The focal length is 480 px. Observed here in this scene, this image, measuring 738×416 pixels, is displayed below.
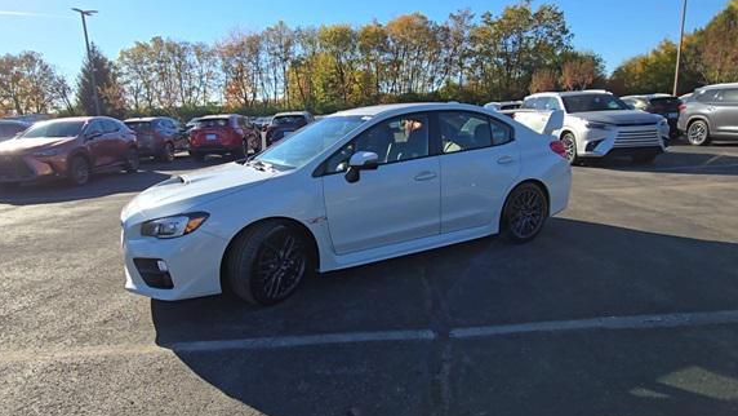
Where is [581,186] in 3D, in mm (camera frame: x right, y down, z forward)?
(3909, -395, 8939)

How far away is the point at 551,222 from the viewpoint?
634 centimetres

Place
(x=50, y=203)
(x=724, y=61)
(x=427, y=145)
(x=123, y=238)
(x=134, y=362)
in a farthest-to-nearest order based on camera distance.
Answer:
(x=724, y=61) > (x=50, y=203) > (x=427, y=145) > (x=123, y=238) > (x=134, y=362)

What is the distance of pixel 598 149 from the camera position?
36.3 ft

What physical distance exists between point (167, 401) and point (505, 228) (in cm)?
380

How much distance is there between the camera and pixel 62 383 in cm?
303

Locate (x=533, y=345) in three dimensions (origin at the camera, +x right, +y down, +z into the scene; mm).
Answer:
(1099, 918, 3257)

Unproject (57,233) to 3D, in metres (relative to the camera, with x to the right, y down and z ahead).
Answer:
(-4.40, 0.35, 6.82)

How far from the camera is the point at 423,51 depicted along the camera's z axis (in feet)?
179

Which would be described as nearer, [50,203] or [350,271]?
[350,271]

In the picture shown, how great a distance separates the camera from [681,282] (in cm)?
425

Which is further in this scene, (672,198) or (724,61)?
(724,61)

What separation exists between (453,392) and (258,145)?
1922 centimetres

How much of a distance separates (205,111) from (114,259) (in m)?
48.8

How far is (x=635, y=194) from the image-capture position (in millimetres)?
8053

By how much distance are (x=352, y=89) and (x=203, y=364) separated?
5431 cm

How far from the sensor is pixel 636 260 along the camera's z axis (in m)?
4.82

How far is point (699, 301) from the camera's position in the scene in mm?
3855

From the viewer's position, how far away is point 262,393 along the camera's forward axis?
2.87 meters

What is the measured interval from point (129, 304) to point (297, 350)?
1837 mm

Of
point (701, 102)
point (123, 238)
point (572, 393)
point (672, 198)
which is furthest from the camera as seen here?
point (701, 102)

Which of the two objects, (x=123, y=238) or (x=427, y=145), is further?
(x=427, y=145)

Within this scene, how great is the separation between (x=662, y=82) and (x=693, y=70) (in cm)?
472
